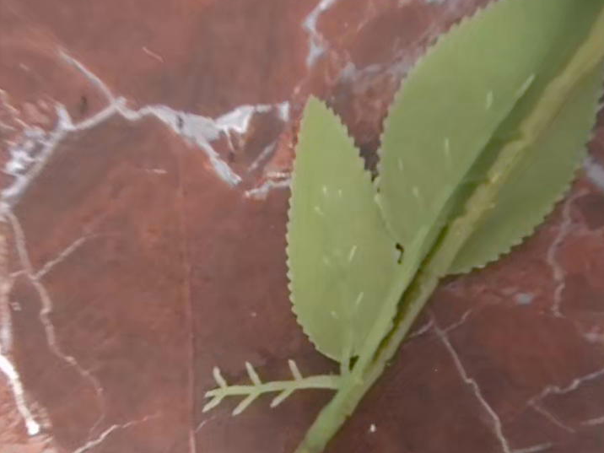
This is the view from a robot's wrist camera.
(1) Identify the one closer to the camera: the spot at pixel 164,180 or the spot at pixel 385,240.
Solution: the spot at pixel 385,240
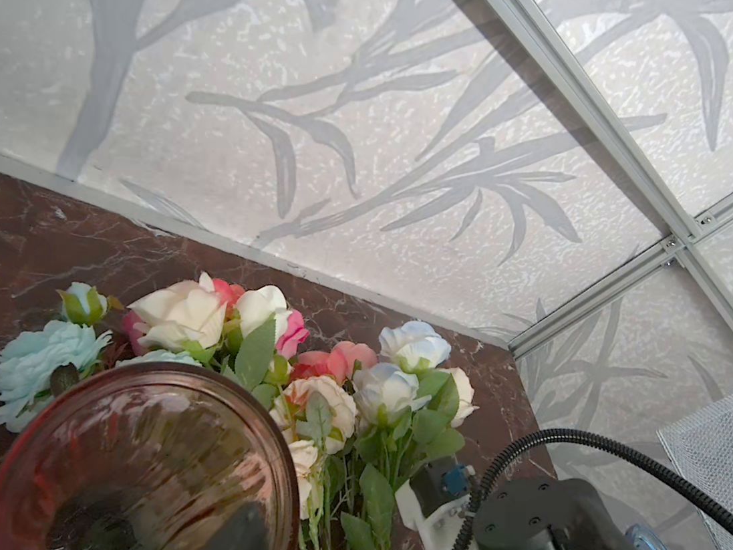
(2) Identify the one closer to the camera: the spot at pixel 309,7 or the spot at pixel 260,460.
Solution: the spot at pixel 260,460
